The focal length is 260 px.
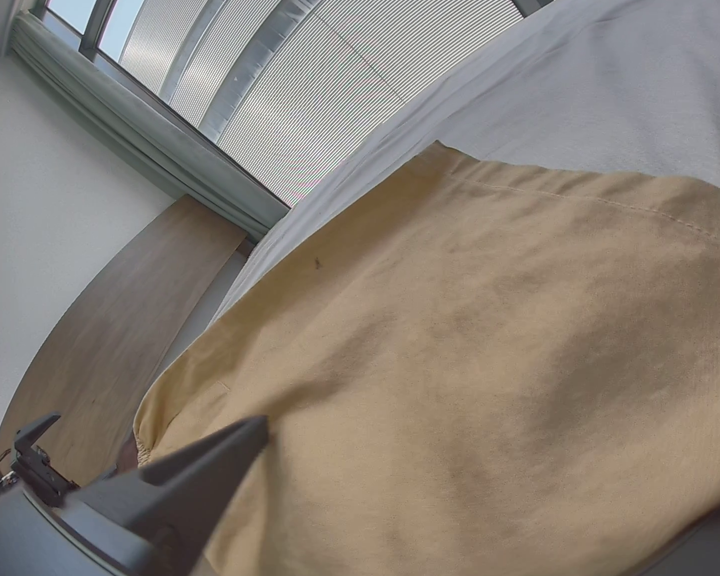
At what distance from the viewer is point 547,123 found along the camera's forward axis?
124 millimetres

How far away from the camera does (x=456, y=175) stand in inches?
6.04

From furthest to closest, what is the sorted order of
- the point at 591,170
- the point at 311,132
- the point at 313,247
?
the point at 311,132 → the point at 313,247 → the point at 591,170

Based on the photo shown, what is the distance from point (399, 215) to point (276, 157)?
3.834ft

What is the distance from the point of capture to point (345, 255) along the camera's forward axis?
0.185 meters

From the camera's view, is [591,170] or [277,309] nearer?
[591,170]

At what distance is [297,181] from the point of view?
117.3cm

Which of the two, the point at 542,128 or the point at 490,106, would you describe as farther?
the point at 490,106

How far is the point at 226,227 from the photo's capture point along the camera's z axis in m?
1.212

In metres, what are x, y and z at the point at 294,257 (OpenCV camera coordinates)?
(-0.052, -0.024, 0.203)

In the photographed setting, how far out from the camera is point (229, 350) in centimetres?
21.3

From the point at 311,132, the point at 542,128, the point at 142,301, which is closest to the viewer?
the point at 542,128

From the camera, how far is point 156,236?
94.9 cm

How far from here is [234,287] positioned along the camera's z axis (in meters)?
0.894

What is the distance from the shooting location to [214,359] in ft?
0.708

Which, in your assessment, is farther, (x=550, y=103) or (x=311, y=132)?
(x=311, y=132)

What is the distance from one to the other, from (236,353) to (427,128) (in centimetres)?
35.6

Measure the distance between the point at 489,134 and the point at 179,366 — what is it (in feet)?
1.155

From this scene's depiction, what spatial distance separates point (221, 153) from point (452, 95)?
1.157m

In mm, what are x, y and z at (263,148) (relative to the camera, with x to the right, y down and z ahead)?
(-455, -644, 1088)

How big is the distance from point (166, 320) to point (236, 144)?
2.785 feet

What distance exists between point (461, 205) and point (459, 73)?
59.8 centimetres

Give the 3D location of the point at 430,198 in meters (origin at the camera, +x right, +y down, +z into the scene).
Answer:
(0.046, -0.058, 0.161)
